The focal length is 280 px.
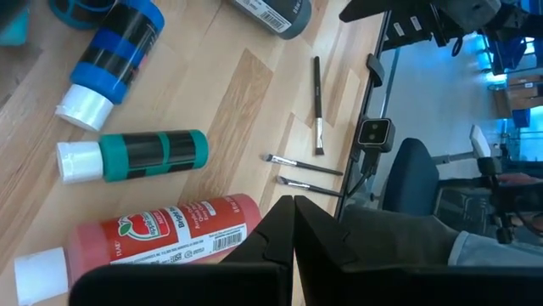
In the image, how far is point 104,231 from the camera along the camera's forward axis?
17.1cm

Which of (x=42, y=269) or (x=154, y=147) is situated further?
(x=154, y=147)

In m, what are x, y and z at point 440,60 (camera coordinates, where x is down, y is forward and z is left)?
(-1.151, 3.304, -2.032)

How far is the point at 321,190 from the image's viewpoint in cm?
37.6

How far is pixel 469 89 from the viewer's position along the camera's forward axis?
13.480 feet

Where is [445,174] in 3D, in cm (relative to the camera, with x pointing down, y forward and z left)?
(19.2, 278.2, -175.1)

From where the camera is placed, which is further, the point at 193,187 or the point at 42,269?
the point at 193,187

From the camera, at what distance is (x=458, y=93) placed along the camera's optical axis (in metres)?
3.746

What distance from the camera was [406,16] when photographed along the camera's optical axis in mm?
676

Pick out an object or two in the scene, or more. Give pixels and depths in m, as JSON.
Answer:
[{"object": "red bottle", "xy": [162, 234], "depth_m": 0.188}]

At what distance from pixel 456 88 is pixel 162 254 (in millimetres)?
4453

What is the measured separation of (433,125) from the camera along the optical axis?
10.198 feet

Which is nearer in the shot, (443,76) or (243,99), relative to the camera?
(243,99)

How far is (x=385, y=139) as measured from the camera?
15.83 inches

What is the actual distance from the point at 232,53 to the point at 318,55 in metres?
0.147

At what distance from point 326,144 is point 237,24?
0.640 ft

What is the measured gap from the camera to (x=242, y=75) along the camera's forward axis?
0.958 ft

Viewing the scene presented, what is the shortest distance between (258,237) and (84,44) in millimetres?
209
